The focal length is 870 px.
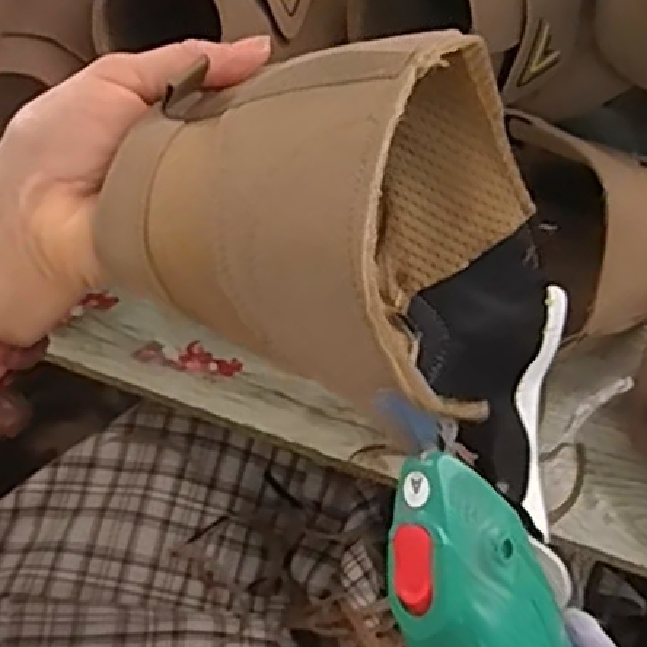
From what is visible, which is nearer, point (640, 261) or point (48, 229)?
point (48, 229)

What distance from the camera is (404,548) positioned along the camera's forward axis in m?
0.25

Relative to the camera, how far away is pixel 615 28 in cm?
47.3

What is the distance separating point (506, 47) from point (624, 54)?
0.234ft

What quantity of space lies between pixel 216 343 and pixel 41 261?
0.892 ft

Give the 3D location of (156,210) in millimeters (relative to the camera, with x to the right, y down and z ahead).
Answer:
(-54, -37, 283)

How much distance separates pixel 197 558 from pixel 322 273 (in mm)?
380

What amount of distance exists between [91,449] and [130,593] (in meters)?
0.10

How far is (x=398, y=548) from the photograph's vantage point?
0.827ft

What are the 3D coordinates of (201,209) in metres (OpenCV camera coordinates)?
(-0.038, -0.036, 0.272)

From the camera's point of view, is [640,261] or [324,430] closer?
[640,261]

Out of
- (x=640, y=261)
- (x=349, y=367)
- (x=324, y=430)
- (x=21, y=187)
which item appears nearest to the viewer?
(x=349, y=367)

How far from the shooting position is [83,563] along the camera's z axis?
546mm

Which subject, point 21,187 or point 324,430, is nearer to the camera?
point 21,187

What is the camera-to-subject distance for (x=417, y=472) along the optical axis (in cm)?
25.4

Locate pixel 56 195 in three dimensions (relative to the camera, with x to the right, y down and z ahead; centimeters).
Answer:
(-9.2, -4.4, 30.3)

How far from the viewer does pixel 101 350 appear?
1.864 feet

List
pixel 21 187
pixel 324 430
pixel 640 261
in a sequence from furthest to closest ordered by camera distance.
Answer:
pixel 324 430 > pixel 640 261 > pixel 21 187

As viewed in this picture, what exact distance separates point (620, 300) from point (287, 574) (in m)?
0.29

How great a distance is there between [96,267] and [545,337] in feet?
0.72

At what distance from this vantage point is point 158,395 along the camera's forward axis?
556 mm

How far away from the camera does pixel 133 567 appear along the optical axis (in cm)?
55.2

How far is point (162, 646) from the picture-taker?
1.707ft
